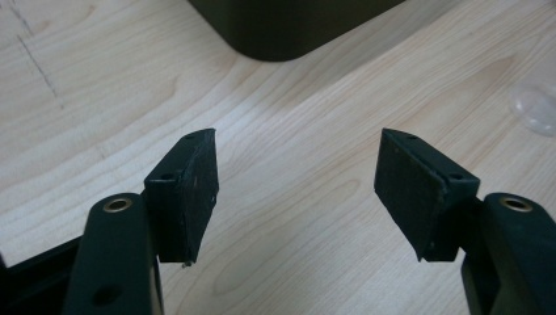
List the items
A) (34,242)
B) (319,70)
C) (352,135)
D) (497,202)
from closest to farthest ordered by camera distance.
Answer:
(497,202) → (34,242) → (352,135) → (319,70)

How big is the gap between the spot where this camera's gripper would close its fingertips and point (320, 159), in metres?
0.071

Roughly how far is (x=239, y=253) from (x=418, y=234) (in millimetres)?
97

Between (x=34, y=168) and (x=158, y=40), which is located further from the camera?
(x=158, y=40)

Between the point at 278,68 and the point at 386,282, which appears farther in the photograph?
the point at 278,68

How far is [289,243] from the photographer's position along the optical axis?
0.157 m

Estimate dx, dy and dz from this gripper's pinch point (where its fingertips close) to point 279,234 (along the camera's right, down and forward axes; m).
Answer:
(-0.009, 0.036, 0.046)

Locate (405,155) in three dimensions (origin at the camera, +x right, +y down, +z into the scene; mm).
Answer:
(41, 0, 90)

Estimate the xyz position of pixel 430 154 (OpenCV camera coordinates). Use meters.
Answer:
(0.047, -0.001, 0.086)

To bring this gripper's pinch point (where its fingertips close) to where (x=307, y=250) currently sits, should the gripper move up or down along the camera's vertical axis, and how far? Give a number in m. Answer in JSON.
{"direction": "down", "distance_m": 0.045}

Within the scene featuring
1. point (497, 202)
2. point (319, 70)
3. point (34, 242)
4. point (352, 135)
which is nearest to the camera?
point (497, 202)

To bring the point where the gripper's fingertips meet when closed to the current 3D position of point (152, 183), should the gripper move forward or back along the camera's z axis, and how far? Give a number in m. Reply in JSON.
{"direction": "back", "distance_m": 0.040}

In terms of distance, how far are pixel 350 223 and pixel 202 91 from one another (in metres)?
0.129

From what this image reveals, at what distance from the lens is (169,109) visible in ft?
0.605

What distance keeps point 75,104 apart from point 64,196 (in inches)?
2.40

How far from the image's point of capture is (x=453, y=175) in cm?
7.4

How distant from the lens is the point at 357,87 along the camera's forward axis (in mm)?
210

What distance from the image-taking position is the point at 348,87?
0.685 feet

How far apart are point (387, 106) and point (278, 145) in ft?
0.285

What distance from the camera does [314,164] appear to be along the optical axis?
0.588 ft

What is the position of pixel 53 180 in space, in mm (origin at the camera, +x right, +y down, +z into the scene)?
(-125, 13, 157)

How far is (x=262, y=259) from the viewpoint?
15.2 centimetres

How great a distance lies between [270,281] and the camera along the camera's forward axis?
14.8cm

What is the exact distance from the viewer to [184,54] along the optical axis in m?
0.205

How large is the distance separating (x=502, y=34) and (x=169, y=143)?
30.0 centimetres

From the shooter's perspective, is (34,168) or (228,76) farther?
(228,76)

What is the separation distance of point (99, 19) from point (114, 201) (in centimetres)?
20.1
